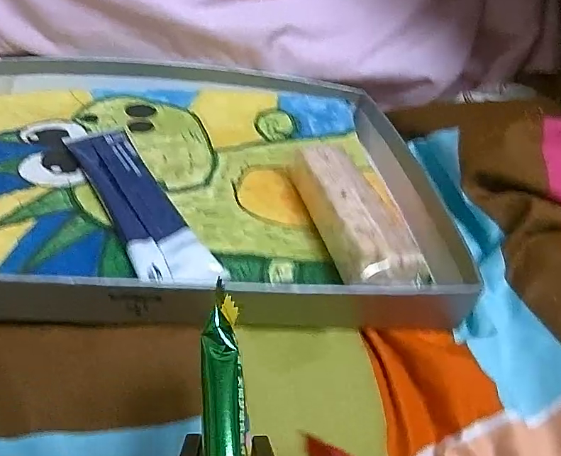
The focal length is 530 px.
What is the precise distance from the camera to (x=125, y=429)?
0.682ft

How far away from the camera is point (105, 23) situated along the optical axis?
1.220ft

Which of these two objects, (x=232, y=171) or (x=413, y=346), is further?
(x=232, y=171)

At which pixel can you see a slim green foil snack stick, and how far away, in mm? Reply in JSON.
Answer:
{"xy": [222, 394], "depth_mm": 119}

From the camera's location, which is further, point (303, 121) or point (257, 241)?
point (303, 121)

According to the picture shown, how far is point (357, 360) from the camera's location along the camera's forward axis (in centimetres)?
25.8

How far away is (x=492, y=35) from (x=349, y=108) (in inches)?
7.80

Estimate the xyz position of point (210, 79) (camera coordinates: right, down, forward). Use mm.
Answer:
(-54, -122, 417)

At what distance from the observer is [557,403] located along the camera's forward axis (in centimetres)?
25.9

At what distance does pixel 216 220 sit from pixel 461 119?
0.21 metres

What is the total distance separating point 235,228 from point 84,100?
7.17 inches

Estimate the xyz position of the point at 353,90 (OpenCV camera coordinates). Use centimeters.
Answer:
(6.3, -11.8, 44.1)

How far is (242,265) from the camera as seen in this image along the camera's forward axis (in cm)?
28.6

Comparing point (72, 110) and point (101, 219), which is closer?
point (101, 219)

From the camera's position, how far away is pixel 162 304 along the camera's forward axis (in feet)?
0.75

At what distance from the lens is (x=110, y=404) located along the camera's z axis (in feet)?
0.70

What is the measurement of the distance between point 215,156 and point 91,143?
8.6 cm

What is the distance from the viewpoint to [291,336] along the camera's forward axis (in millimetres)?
257
